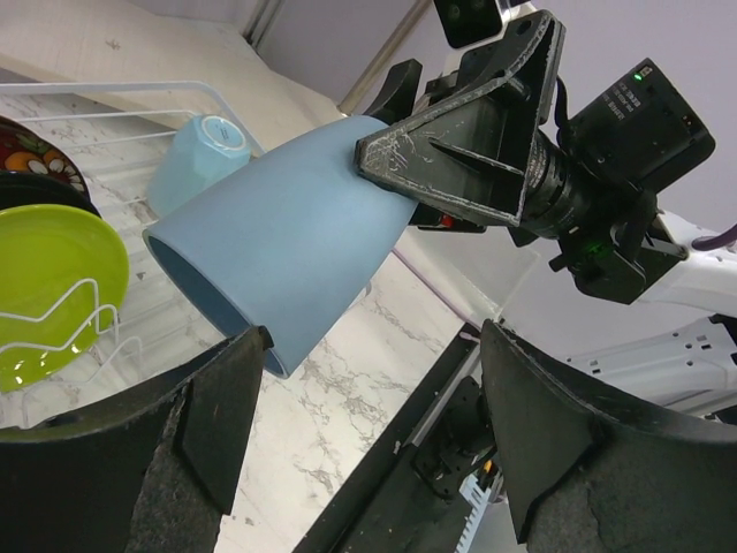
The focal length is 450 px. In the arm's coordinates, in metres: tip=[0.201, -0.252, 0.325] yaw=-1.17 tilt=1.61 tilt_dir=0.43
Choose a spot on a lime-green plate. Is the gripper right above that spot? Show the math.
Lime-green plate: at (54, 247)
Where the gripper would land: (128, 533)
Gap right in the picture ≈ -0.126 m
Gap up in the picture ≈ 0.139 m
Picture right, in the arm's axes = (cos(yaw), sin(yaw)) = (cos(-1.17), sin(-1.17)) = (0.390, -0.921)
Picture up, in the arm's axes = (-sin(yaw), cos(yaw)) = (0.921, 0.390)
Move = gap right · picture right + gap up · picture up = -0.126 · (0.390, -0.921) + 0.139 · (0.921, 0.390) = (0.079, 0.170) m
Goal = tip + move = (0.201, -0.252) + (0.079, 0.170) = (0.280, -0.082) m
Distance to move = √(0.079² + 0.170²) = 0.187 m
Lined up (within 0.02 m)? 0.187 ≥ 0.02, so no
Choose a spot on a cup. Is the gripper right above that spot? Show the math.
Cup: at (278, 247)
Where the gripper would land: (128, 533)
Gap right in the picture ≈ -0.035 m (measured parallel to the ground, though from here the point appears right of the landing spot)
Gap up in the picture ≈ 0.022 m
Picture right, in the arm's axes = (cos(yaw), sin(yaw)) = (cos(-1.17), sin(-1.17)) = (0.390, -0.921)
Picture up, in the arm's axes = (-sin(yaw), cos(yaw)) = (0.921, 0.390)
Move = gap right · picture right + gap up · picture up = -0.035 · (0.390, -0.921) + 0.022 · (0.921, 0.390) = (0.007, 0.041) m
Goal = tip + move = (0.201, -0.252) + (0.007, 0.041) = (0.208, -0.211) m
Distance to move = √(0.007² + 0.041²) = 0.042 m
Lined up (within 0.02 m)? 0.042 ≥ 0.02, so no
